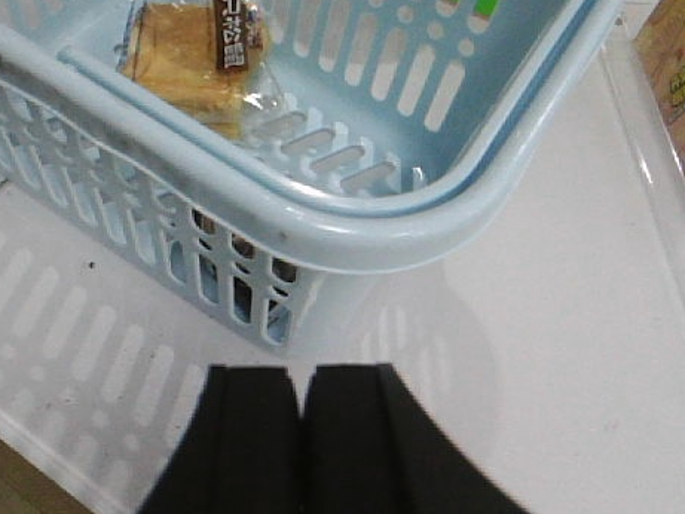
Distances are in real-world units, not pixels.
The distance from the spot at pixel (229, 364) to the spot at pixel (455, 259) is 148 mm.
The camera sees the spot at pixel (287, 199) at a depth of 211 mm.
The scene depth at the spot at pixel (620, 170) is 494 mm.
